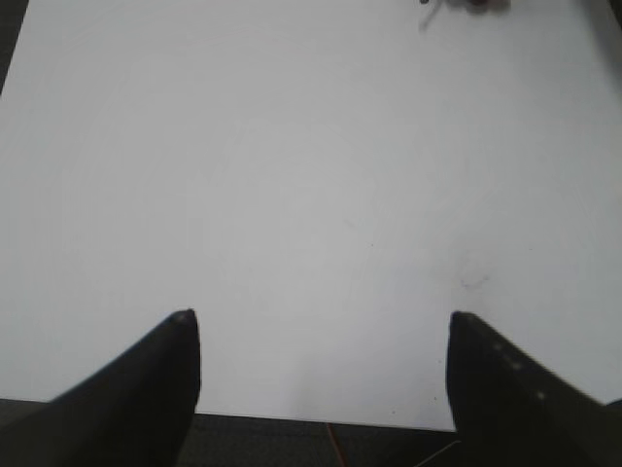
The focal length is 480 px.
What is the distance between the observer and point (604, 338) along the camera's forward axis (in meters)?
0.282

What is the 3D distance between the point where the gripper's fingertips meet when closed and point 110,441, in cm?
5.7

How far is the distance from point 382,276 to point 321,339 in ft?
0.179

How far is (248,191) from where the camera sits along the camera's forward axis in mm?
328

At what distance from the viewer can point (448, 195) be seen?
31.6cm

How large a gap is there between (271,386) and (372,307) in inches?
3.03

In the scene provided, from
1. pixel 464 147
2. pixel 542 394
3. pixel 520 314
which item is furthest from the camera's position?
pixel 464 147

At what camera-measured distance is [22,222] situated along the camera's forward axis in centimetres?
33.2

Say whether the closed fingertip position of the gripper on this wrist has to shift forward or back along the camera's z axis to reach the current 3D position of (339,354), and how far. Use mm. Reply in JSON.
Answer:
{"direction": "forward", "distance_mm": 169}

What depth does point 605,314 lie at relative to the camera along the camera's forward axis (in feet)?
0.940

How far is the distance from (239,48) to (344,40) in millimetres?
79

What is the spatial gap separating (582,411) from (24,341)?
32.5 cm

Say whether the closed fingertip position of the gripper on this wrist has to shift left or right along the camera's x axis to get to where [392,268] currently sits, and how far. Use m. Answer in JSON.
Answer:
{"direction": "right", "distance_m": 0.049}

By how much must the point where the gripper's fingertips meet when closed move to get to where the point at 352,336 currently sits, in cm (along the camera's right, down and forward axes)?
(2.3, 4.1, 17.2)

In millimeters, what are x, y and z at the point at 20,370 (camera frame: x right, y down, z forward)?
(-181, 95, 300)

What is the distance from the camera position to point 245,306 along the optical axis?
30.3 cm

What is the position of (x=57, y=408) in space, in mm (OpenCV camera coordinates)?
(-40, 30, 77)

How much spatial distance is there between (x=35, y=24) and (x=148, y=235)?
20.8 centimetres

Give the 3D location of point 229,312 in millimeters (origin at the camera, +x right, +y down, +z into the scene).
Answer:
(-51, 60, 302)

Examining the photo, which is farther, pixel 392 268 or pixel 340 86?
pixel 340 86

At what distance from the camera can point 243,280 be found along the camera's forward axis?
308mm

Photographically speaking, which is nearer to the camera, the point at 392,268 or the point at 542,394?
the point at 542,394

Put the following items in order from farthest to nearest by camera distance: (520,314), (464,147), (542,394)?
(464,147), (520,314), (542,394)

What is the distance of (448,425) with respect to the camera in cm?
27.4

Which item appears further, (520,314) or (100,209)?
(100,209)

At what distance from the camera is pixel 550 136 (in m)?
0.324

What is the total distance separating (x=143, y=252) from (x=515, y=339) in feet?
0.788
